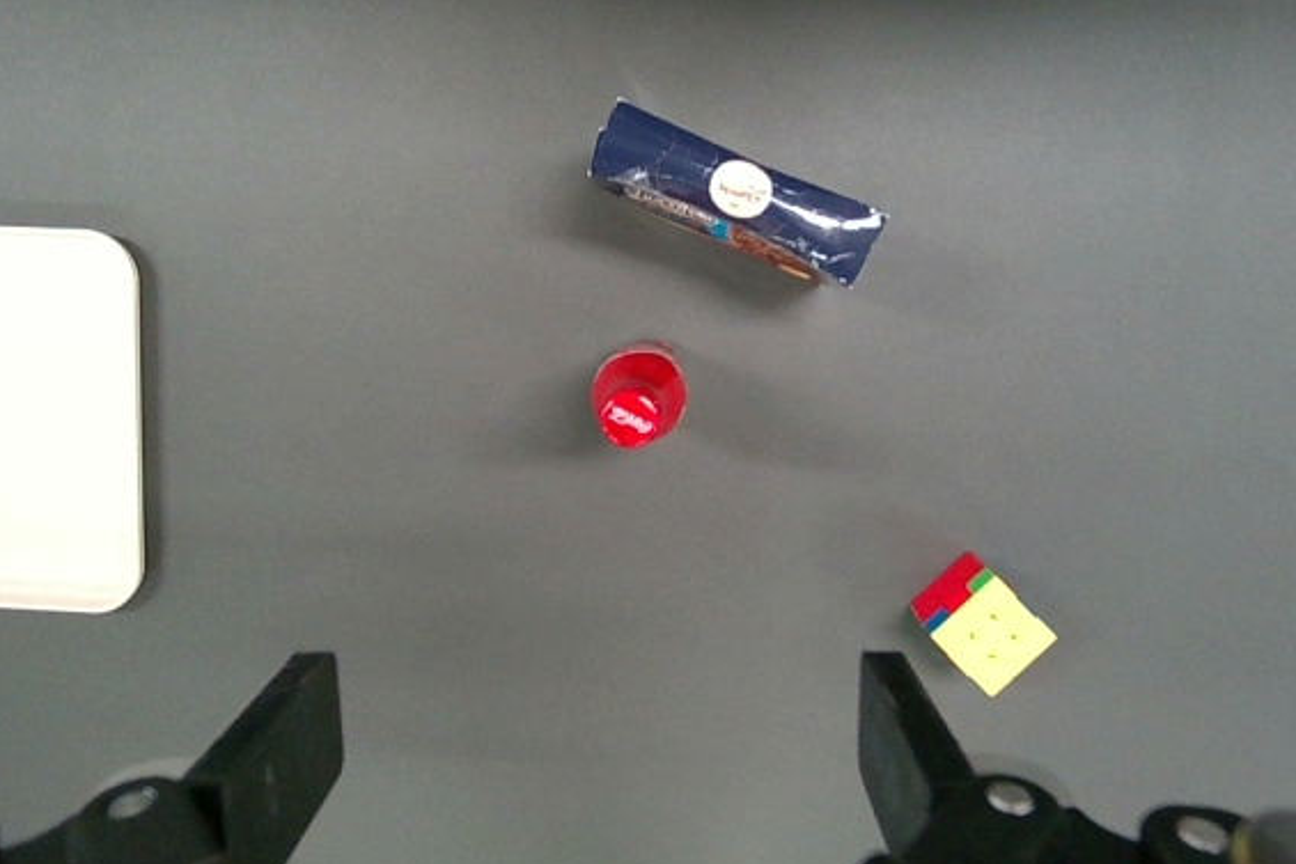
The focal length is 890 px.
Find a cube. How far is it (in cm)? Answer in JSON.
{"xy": [969, 610], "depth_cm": 54.0}
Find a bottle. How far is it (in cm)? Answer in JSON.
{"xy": [638, 393], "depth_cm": 41.5}
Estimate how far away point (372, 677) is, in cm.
61.8
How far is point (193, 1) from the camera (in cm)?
57.8
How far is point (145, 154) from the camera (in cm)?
58.8
